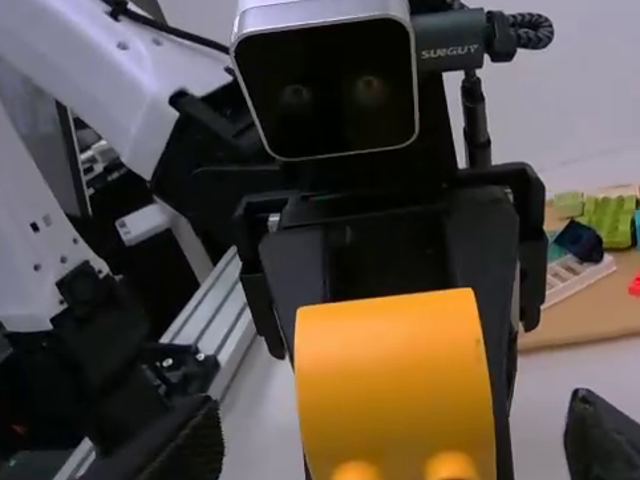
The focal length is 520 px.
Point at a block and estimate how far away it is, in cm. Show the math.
Location: (392, 371)
Edges: (300, 432), (493, 413)
Size in the image = √((493 - 300)² + (432 - 413)²) = 194 px
Physical size ≈ 3.2 cm
Depth = focal length × physical size / size in the image = 520 × 3.2 / 194 = 8.6 cm
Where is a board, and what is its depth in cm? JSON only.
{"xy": [599, 321], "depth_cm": 47.3}
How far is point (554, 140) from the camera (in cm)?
77.0
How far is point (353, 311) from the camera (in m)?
0.092
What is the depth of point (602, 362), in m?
0.435
